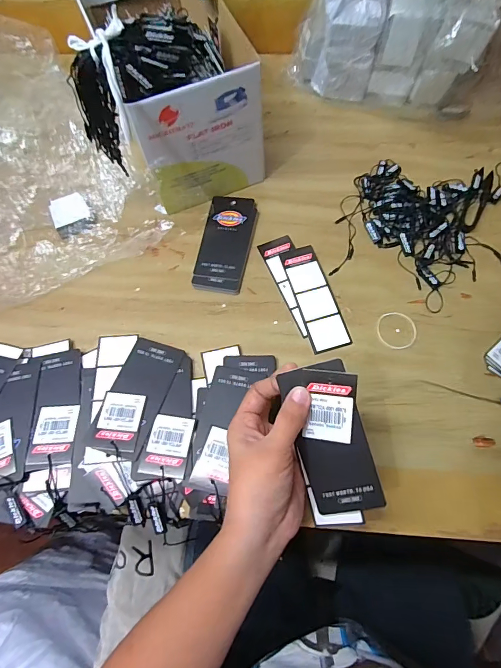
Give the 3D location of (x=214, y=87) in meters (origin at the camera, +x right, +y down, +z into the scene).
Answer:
(-0.031, -0.218, 0.338)

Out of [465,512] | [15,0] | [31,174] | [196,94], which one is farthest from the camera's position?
[15,0]

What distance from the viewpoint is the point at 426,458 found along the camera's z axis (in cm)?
31.6

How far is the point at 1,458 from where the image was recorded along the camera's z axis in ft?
1.043

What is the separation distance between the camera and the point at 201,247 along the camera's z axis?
0.418 m

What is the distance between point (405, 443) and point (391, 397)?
0.041 meters

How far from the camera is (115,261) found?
42.3 centimetres

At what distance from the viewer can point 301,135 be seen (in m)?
0.480

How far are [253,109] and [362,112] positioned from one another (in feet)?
0.638

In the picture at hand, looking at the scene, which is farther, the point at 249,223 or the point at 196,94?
the point at 249,223

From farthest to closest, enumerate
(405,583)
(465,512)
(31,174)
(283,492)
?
(405,583)
(31,174)
(465,512)
(283,492)

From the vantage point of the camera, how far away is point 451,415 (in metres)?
0.330

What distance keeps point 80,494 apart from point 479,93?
63.6cm

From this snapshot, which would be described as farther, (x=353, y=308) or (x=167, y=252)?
(x=167, y=252)

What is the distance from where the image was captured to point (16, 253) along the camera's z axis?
1.380ft

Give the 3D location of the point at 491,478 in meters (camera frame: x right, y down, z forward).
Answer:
(0.201, 0.121, 0.308)

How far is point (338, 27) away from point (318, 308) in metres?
0.317

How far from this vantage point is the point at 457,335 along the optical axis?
36.0cm

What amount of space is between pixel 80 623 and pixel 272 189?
83.6 cm

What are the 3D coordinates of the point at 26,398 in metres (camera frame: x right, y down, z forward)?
(-0.203, 0.059, 0.347)

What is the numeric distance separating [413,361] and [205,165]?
0.291 metres

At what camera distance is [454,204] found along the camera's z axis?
41.4cm

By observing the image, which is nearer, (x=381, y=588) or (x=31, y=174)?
(x=31, y=174)
